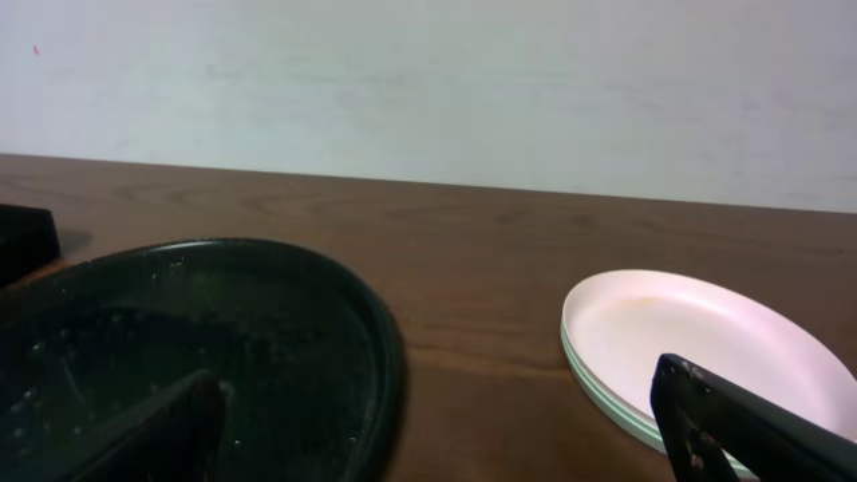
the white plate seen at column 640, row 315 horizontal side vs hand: Right
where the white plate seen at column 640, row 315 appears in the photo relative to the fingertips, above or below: Above
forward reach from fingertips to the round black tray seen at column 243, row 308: 9 inches
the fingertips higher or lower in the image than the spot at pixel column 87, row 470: Higher
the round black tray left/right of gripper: Left
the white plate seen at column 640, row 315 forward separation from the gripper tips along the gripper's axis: 9 inches
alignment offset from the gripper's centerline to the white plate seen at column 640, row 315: Right 7 inches; down 5 inches
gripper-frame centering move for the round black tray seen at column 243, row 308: Left 6 inches; down 5 inches
